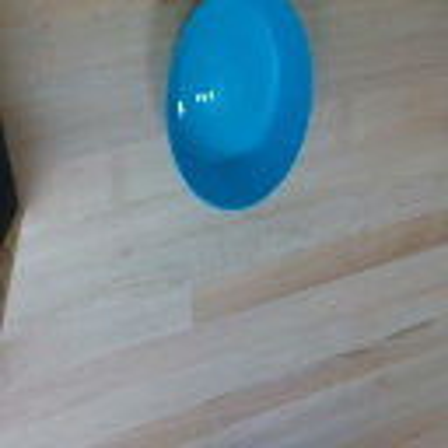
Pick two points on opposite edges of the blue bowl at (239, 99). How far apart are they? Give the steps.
Real size ≈ 11.1 cm
Edges: (166, 105), (309, 105)
Size in the image = 309 - 166 = 143 px
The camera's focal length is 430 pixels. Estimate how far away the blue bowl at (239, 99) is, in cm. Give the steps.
Distance from the camera = focal length * real size / size in the image = 430 * 11.1 / 143 = 33.4 cm
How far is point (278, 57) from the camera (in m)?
0.337
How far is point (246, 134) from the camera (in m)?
0.344
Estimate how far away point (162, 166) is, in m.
0.336
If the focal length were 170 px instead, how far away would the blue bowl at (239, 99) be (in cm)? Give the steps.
Distance from the camera = focal length * real size / size in the image = 170 * 11.1 / 143 = 13.2 cm
